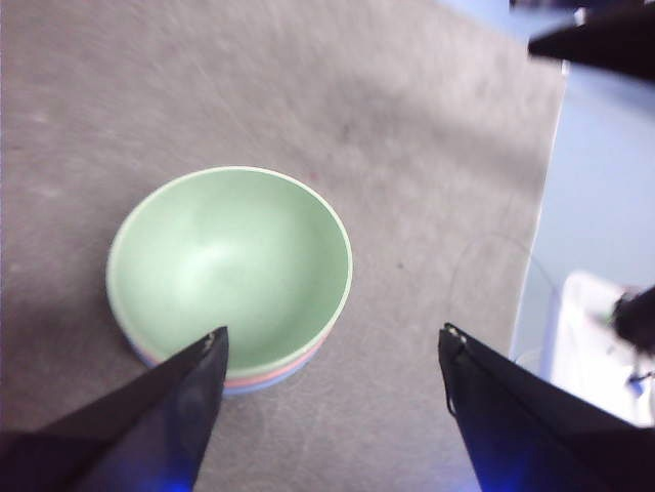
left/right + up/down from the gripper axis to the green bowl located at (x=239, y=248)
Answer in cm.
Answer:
8.1 cm left, then 6.7 cm down.
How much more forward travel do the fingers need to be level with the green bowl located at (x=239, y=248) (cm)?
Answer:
25.3 cm.
